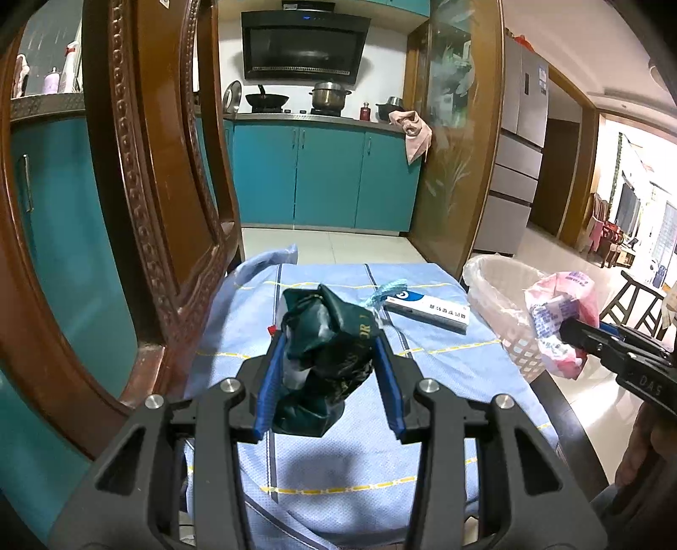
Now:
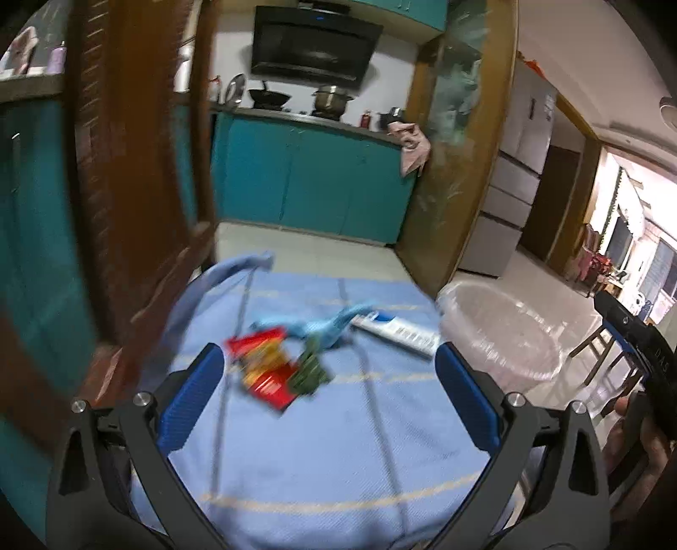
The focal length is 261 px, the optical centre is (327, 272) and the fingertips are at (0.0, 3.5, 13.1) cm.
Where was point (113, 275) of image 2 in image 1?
[153, 270]
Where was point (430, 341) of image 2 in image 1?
[461, 313]
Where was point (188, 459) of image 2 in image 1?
[242, 453]
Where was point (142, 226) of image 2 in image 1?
[175, 223]
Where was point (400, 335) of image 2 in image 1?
[432, 310]
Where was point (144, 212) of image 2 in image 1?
[176, 210]
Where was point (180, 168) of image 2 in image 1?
[204, 169]
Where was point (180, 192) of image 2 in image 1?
[206, 192]
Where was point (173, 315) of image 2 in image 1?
[211, 312]
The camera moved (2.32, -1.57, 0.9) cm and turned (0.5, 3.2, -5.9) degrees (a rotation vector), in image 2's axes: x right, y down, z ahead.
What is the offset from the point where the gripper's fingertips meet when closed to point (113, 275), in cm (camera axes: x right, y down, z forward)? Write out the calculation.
In image 1: (153, 270)
Lens distortion: too large to triangulate
Depth by eye ≈ 13.7 cm
Right of the camera ≈ -15.1 cm
Down from the camera ≈ 0.2 cm
From the fingertips = (right, down, depth) - fingertips = (-15.1, 0.2, 13.7) - (0.0, 3.5, 13.1) = (-15.1, -3.3, 0.6) cm
If I closed now, would that point be between the fingertips? no
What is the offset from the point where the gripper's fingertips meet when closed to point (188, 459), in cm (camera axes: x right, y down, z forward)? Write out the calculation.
In image 1: (242, 453)
Lens distortion: too large to triangulate
Depth by eye ≈ 15.5 cm
Right of the camera ≈ -11.9 cm
Down from the camera ≈ 16.0 cm
From the fingertips = (right, down, depth) - fingertips = (-11.9, 16.0, 15.5) - (0.0, 3.5, 13.1) = (-11.9, 12.5, 2.4) cm
If I closed now, would that point be between the fingertips? no
